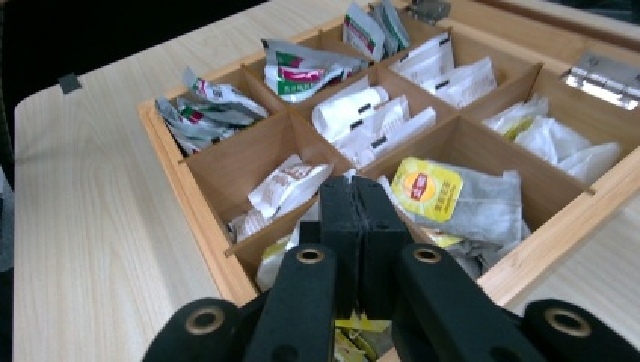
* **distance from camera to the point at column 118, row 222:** 10.1 in
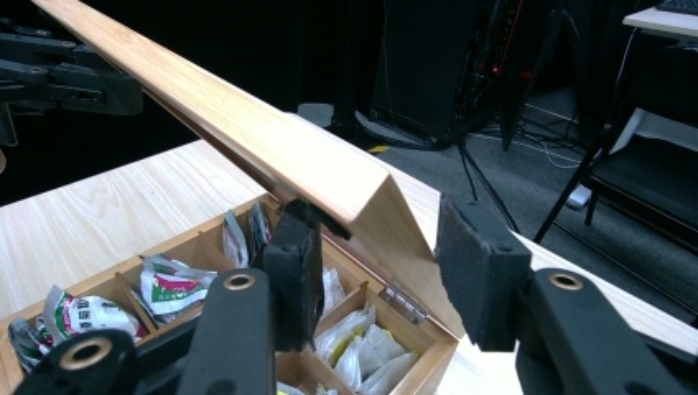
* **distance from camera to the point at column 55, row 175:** 33.8 in
